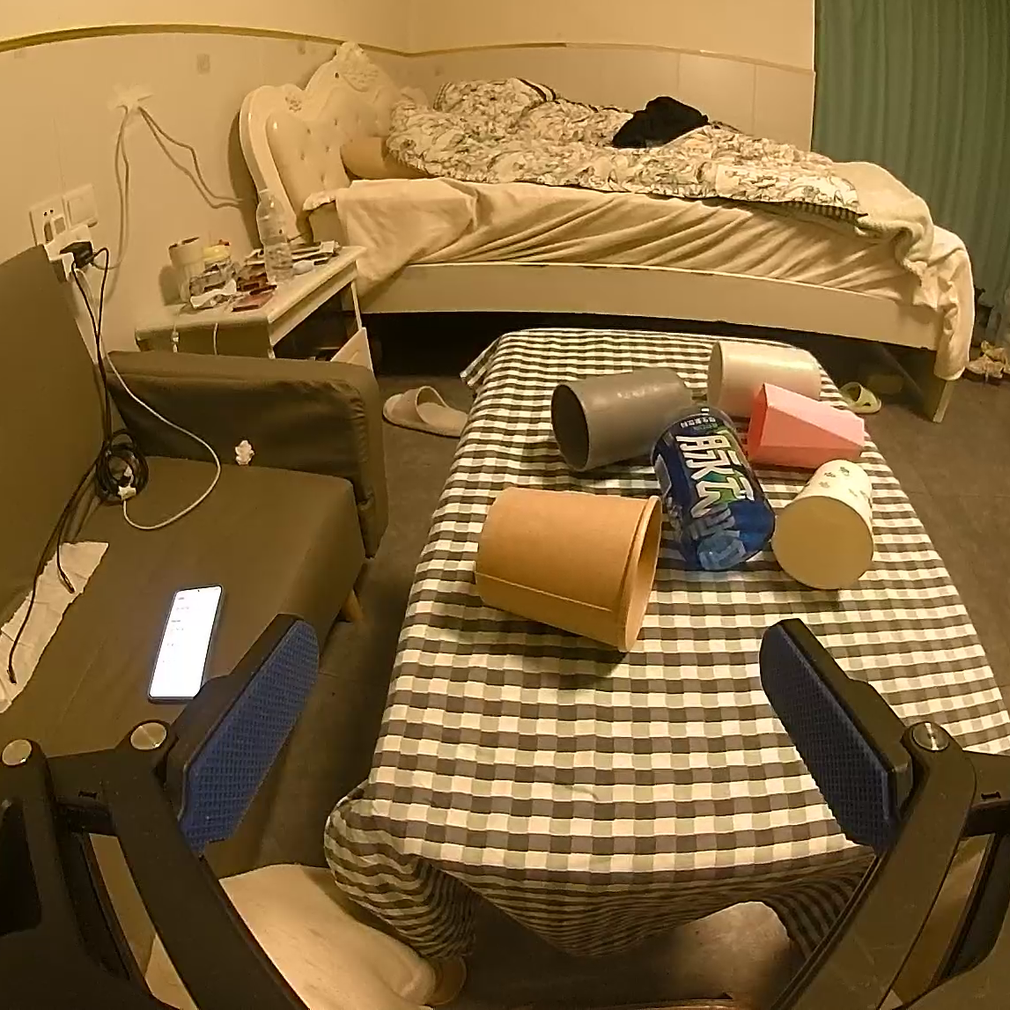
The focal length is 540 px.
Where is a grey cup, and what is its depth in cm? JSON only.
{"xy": [608, 419], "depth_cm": 40.3}
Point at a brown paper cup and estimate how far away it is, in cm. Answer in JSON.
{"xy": [569, 563], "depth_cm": 27.3}
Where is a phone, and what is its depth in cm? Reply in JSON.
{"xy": [193, 618], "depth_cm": 53.7}
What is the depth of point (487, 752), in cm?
25.4
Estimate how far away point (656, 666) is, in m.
0.29
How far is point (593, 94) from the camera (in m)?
2.23
